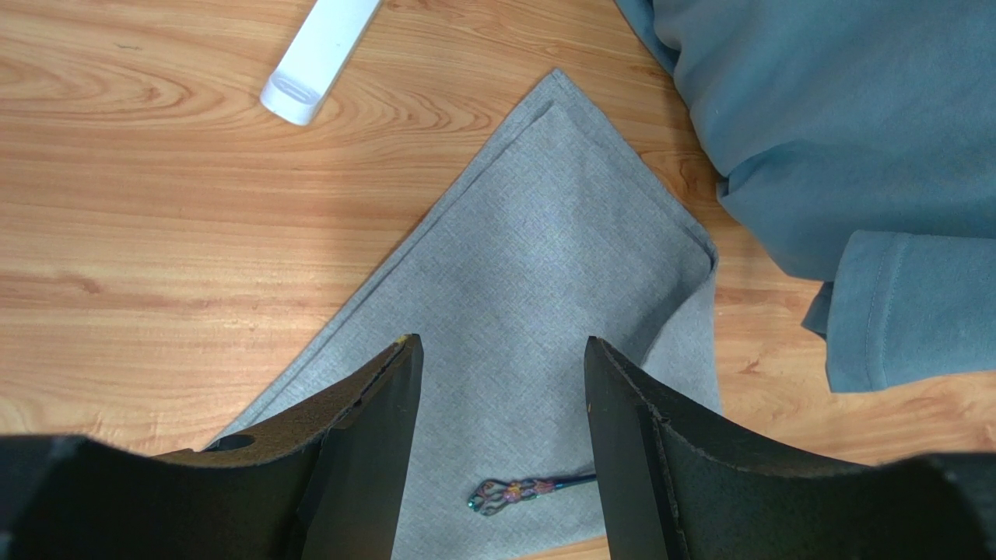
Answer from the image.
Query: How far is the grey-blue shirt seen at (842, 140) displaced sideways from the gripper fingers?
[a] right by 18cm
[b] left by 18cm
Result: a
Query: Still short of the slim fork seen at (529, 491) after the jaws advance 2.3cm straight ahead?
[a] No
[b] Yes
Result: b
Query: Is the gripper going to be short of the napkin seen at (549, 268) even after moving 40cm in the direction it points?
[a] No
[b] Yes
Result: a
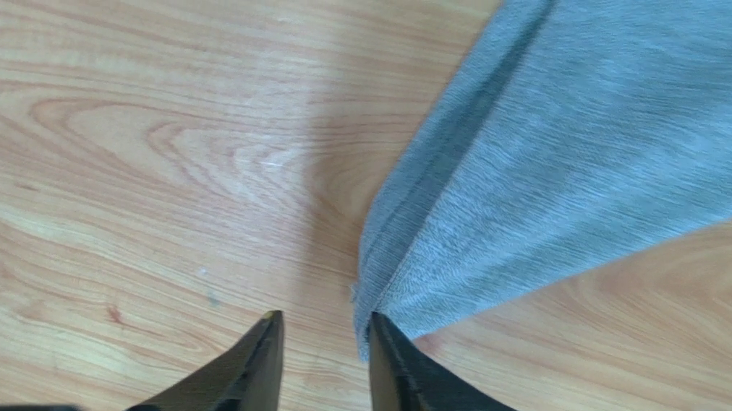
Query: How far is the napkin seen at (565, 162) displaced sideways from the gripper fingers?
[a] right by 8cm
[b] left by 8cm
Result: a
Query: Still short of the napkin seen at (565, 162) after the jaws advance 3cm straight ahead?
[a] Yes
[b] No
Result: a
